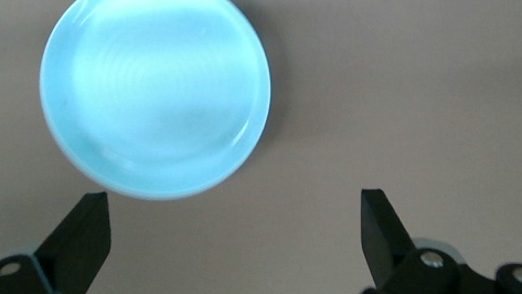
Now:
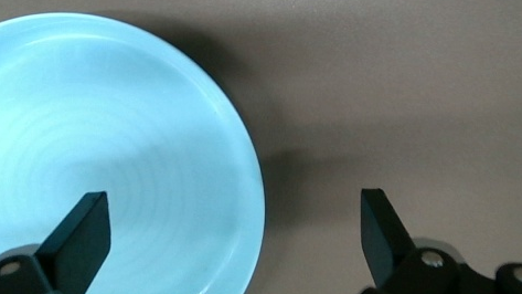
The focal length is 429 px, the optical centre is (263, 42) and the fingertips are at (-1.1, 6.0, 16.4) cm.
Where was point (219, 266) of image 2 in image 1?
[234, 138]
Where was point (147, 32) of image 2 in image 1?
out of view
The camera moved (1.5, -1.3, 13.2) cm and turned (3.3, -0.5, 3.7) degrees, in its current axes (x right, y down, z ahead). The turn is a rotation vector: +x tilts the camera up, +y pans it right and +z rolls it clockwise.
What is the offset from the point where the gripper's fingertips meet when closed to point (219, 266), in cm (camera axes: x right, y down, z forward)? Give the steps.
In image 1: (234, 138)
Lens distortion: small
Without the rotation = (234, 138) rotated by (-3.3, 0.5, -3.7) degrees = (245, 166)
Disparity in y = 166 - 266 = -100 px
Pixels from centre = 166 - 42 = 124 px
Depth = (focal length * move down - pixels from centre * move ahead) / disparity = (429 * (-1.3) - 124 * 13.2) / (-100) = (-557.7 - 1636.8) / (-100) = -2194.5 / (-100) = 21.9 cm
Right of the camera = (x - centre x) * depth / focal length = (219 - 263) * 21.9 / 429 = -2.2 cm
Down from the camera = (y - centre y) * depth / focal length = (266 - 42) * 21.9 / 429 = 11.4 cm
From the fingertips = (right, down, depth) - fingertips = (-2.2, 11.4, 21.9) - (-1.1, 6.0, 16.4) = (-1.1, 5.4, 5.5) cm
Would closing now pinch that exact spot? no
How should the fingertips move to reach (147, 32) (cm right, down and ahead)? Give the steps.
In image 1: out of view, so can't triangulate
Depth: about 19.8 cm
Right of the camera = (x - centre x) * depth / focal length = (147 - 263) * 19.8 / 429 = -5.4 cm
Down from the camera = (y - centre y) * depth / focal length = (32 - 42) * 19.8 / 429 = -0.5 cm
From the fingertips = (right, down, depth) - fingertips = (-5.4, -0.5, 19.8) - (-1.1, 6.0, 16.4) = (-4.3, -6.5, 3.4) cm
Would closing now pinch that exact spot? no
